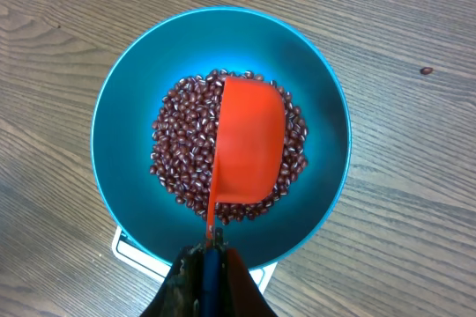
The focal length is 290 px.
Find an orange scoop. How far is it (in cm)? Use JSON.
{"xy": [250, 133], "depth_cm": 11.9}
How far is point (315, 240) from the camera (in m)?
0.260
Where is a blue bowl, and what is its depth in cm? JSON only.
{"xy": [233, 39], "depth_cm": 20.2}
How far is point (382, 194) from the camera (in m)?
0.249
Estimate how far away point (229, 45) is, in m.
0.210
